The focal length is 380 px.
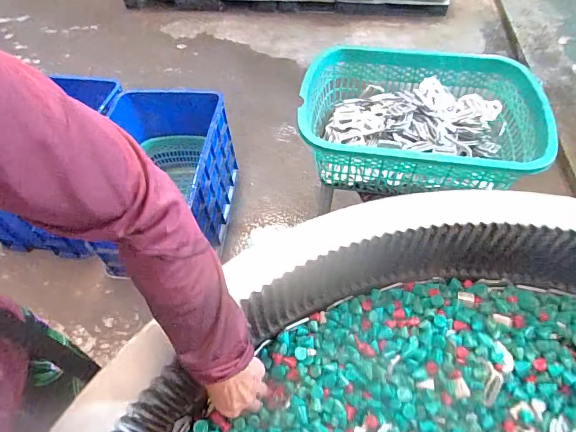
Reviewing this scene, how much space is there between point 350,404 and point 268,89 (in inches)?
76.10

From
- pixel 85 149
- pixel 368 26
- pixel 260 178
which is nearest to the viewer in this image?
pixel 85 149

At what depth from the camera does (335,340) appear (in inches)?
22.15

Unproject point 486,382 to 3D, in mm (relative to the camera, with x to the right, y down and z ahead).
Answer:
(264, 221, 513)

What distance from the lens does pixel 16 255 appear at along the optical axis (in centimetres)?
148.8

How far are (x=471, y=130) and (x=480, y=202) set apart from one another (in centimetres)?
32.2

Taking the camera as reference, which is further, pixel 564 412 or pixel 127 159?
pixel 564 412

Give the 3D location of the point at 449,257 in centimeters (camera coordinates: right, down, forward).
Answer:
(24.2, 6.2, 57.7)

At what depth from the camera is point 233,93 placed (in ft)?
7.510

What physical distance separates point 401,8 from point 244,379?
2.509m

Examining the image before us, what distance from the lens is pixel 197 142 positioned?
162.5 cm

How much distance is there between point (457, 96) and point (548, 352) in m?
0.567

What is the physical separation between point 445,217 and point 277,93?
1.748 metres

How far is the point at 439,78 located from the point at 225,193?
959mm

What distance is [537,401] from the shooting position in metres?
0.505

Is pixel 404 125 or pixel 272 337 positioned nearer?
pixel 272 337

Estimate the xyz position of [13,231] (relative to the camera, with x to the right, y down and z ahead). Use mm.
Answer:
(-1012, 56, 1420)

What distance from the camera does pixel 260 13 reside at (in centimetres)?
247.3

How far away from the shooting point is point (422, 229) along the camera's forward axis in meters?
0.518

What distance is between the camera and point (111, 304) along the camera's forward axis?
136.1 cm

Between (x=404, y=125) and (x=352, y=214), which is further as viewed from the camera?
(x=404, y=125)

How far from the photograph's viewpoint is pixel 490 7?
7.574 feet

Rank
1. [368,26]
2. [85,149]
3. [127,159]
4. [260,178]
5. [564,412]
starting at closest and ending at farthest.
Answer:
1. [85,149]
2. [127,159]
3. [564,412]
4. [260,178]
5. [368,26]
